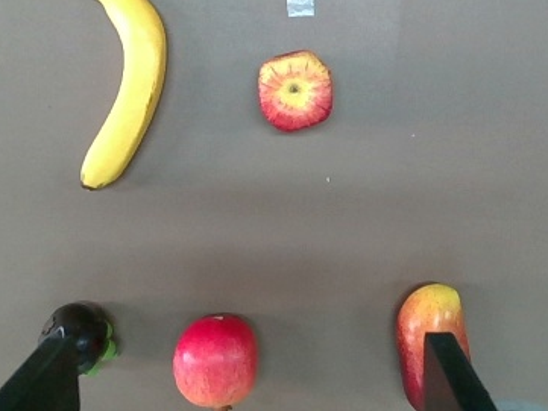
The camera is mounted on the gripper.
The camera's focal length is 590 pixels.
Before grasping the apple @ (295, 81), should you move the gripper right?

Yes.

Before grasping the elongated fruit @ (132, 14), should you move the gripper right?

No.

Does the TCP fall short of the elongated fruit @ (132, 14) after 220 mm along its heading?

Yes.

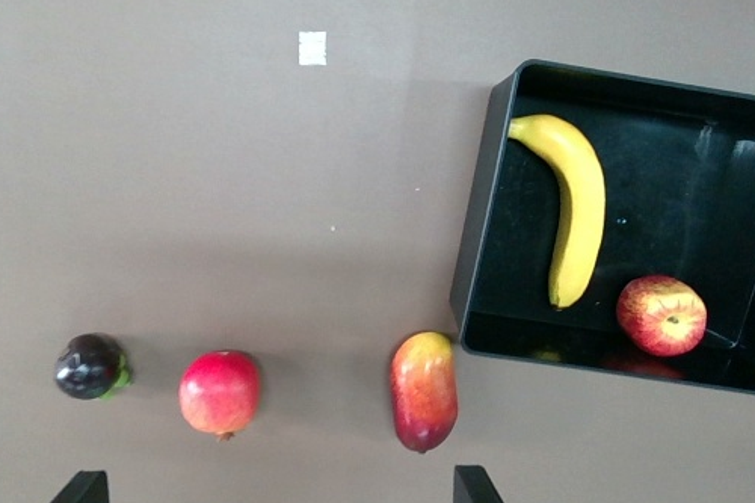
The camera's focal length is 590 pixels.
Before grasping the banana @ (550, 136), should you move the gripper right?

Yes.

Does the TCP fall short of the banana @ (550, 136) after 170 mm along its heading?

Yes.

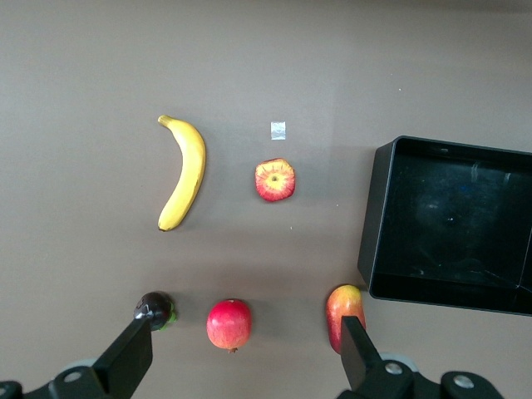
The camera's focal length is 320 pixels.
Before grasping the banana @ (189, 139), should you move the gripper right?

No.

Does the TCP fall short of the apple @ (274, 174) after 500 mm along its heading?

No.

